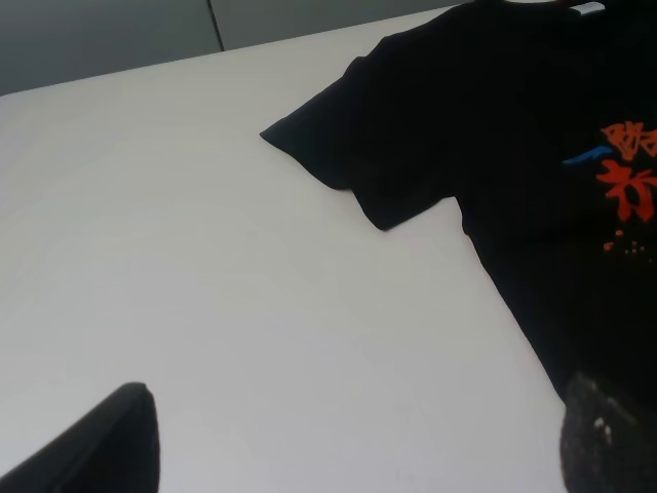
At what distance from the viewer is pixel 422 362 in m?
0.399

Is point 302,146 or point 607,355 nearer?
point 607,355

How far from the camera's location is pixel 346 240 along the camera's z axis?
470 mm

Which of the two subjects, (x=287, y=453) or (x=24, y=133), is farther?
(x=24, y=133)

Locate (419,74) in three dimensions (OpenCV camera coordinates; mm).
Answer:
(85, -156, 580)

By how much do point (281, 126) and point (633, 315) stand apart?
1.055 feet

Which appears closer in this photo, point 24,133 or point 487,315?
point 487,315

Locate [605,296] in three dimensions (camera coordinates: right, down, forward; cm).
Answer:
(18.4, 3.5, 41.6)

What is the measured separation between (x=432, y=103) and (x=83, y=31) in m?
0.410

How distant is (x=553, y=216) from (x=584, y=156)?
0.069m

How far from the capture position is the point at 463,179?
498 millimetres

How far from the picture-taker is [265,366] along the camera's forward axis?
409 millimetres

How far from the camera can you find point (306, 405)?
38.8 centimetres

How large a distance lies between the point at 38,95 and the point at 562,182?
50.4cm

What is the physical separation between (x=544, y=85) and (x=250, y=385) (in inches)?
14.35

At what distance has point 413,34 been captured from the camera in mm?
606

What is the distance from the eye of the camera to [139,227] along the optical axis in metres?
0.500

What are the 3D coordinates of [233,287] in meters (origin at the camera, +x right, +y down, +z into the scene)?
(-0.068, 0.032, 0.453)

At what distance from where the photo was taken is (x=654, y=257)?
17.00 inches

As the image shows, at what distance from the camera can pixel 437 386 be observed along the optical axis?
38.7 centimetres

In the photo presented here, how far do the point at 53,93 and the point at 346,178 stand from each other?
0.327m
